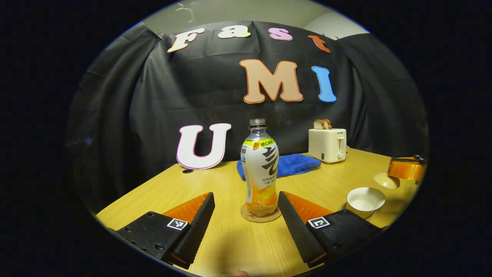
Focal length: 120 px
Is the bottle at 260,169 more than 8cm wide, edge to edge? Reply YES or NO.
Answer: NO
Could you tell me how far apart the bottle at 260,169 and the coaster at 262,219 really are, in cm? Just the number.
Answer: 12.4
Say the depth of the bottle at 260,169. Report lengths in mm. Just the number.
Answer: 176
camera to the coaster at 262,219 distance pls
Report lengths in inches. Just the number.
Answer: 7.4
